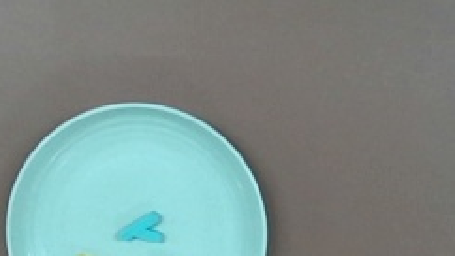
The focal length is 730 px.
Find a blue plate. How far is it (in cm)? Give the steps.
Pixel: (134, 209)
Edges: (6, 232), (266, 232)
Apparent span = 266 - 6 = 260 px
Physical span ~ 19.8 cm
Distance = focal length * physical span / apparent span = 730 * 19.8 / 260 = 55.6 cm
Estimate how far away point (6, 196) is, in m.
0.58
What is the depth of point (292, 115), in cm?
55.3
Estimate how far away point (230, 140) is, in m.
0.56
